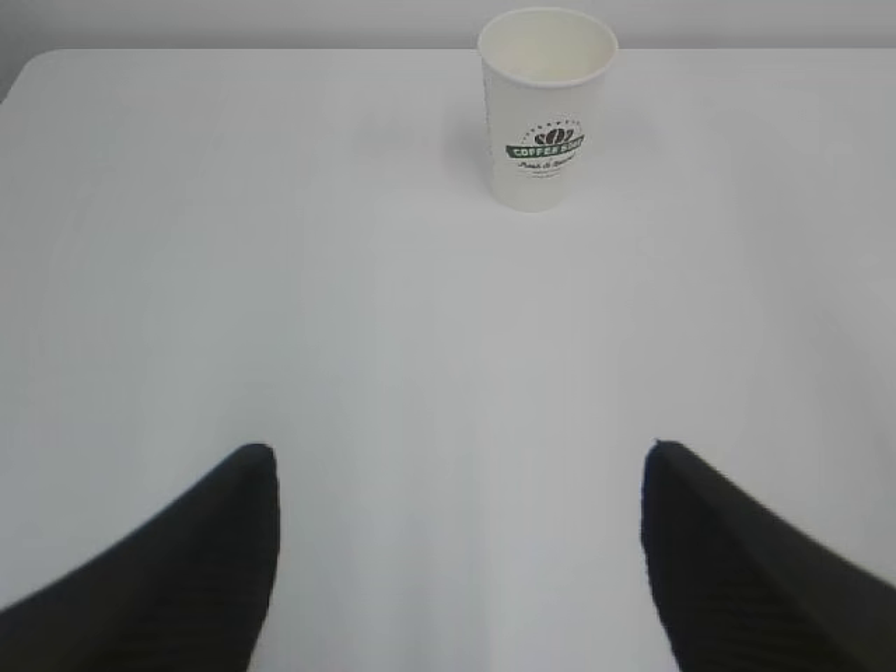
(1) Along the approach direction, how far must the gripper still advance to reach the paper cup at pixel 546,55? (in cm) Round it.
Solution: About 43 centimeters.
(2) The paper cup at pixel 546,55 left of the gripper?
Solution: No.
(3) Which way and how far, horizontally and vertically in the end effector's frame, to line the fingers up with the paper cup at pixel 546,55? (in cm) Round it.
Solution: Right 6 centimeters, up 7 centimeters.
